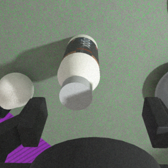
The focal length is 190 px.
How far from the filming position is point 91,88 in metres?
0.169

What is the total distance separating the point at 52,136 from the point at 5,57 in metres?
0.175

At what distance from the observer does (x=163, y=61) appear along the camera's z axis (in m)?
0.287

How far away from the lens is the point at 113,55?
28.5cm

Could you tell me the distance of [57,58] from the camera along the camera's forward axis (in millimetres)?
291

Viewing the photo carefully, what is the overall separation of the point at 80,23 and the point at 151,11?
0.099 m

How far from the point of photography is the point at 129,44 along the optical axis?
0.906 ft

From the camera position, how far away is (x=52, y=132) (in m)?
0.368

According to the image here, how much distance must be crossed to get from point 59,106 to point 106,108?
0.083 m

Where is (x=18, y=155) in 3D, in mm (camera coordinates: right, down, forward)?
(-615, 673, 1773)

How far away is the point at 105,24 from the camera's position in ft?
0.864

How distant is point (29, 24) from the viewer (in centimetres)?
26.8

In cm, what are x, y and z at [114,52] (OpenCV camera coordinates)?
(4.7, -4.9, 28.3)

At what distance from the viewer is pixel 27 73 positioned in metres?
0.306

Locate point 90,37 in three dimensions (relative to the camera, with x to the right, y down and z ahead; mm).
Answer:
(10, -68, 270)

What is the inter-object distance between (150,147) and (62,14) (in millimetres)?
306
